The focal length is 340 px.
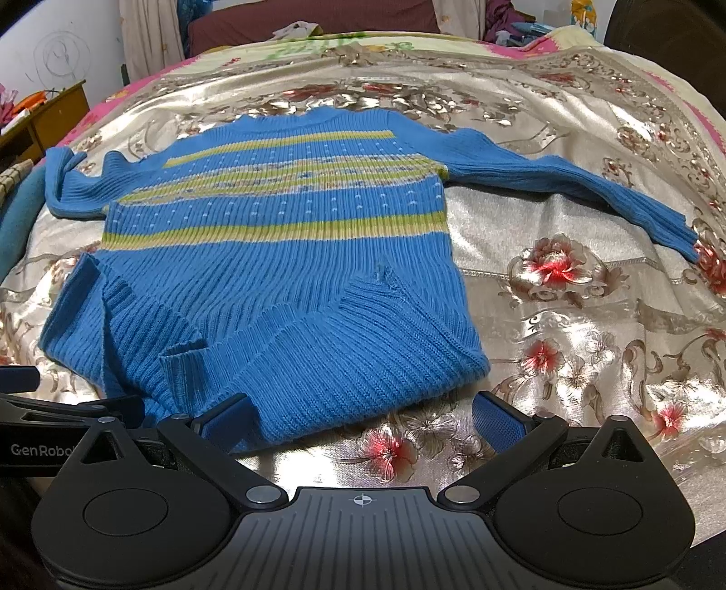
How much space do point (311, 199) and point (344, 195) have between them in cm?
2.8

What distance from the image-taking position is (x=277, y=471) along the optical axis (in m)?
0.14

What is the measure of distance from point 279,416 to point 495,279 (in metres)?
0.17

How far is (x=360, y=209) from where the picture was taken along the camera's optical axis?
261 millimetres

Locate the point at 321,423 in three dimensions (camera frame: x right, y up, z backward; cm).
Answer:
(-1.9, -4.8, -14.3)

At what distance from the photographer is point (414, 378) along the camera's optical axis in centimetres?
14.8

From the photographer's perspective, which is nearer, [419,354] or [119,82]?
[419,354]

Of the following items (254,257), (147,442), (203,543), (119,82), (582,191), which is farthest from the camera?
(119,82)

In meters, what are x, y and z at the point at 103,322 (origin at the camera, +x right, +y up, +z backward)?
(-0.160, -0.005, -0.162)

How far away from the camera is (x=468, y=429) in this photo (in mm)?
154

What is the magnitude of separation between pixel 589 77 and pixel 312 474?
0.92 meters

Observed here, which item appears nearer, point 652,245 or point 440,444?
point 440,444

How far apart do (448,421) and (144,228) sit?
0.30 metres

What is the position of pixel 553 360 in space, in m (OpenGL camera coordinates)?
(0.110, -0.026, -0.174)

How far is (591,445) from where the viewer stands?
0.07 m

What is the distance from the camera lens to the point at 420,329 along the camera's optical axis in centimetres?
15.8

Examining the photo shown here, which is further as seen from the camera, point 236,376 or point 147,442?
point 236,376

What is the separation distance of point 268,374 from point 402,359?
6.3 centimetres

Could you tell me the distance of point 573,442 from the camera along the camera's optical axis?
0.07m

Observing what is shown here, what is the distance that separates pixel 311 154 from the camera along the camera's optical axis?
0.32 metres

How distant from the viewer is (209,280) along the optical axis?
0.694ft

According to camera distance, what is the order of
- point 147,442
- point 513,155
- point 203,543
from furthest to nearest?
point 513,155 > point 147,442 > point 203,543

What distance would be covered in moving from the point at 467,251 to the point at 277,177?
0.19 meters
